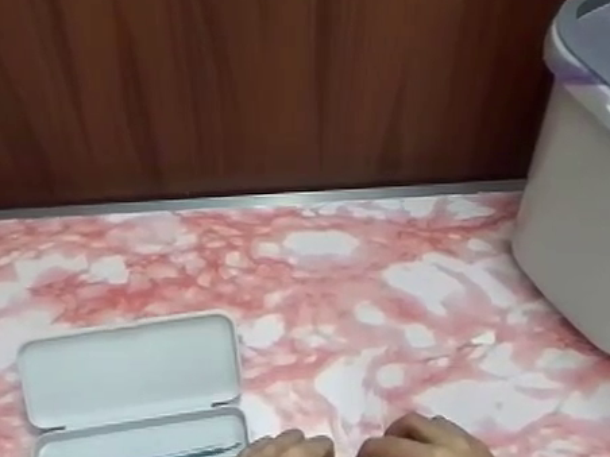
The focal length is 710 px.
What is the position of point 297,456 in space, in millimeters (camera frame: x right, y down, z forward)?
(-6, 169, 532)

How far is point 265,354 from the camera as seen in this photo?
28.46 inches

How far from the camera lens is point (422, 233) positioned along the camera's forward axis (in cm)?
82.7

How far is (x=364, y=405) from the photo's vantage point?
2.279ft

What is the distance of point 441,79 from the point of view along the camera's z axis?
0.78 metres

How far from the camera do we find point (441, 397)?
2.303 feet

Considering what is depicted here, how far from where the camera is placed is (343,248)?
0.81 metres

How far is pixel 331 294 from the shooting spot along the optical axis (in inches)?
30.40

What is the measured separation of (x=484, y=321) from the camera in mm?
757

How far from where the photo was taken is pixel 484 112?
2.693 feet

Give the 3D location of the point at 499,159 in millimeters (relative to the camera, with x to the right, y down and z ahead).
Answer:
(232, -83, 877)

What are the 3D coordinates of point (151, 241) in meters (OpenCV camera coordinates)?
(-0.178, 0.015, 0.809)
